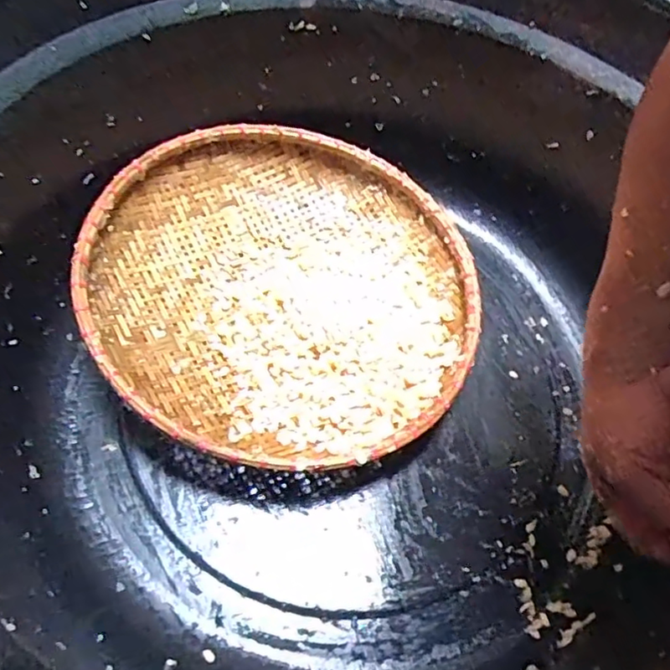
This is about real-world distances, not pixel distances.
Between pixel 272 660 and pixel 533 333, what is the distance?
38.5cm

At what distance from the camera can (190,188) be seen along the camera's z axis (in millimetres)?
591

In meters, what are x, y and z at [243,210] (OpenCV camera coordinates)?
(-0.096, -0.131, 0.614)

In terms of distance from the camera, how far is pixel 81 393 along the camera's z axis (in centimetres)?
50.6

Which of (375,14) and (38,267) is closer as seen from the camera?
(38,267)

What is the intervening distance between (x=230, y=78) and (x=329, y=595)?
466 millimetres

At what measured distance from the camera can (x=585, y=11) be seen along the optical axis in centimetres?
50.9

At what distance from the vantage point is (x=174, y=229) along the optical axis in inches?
22.79

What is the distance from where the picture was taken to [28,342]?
48.0 cm

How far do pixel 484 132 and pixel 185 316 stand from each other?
0.361 meters

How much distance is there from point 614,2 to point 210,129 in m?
0.379

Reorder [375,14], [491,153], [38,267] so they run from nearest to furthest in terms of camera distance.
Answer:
[38,267], [375,14], [491,153]

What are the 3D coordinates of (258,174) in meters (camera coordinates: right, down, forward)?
(-0.082, -0.171, 0.624)

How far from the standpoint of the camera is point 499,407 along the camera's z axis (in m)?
0.550

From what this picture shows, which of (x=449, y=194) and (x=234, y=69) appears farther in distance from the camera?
(x=449, y=194)

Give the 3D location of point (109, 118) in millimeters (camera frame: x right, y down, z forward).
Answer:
(-195, -187, 505)

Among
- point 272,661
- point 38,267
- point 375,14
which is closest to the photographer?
point 272,661

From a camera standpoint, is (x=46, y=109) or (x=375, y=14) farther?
(x=375, y=14)

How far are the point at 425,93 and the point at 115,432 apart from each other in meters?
0.446

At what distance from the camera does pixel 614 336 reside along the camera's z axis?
0.361 meters

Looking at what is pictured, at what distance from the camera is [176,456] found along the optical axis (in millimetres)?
490

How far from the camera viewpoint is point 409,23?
21.57 inches

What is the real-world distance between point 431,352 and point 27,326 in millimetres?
351
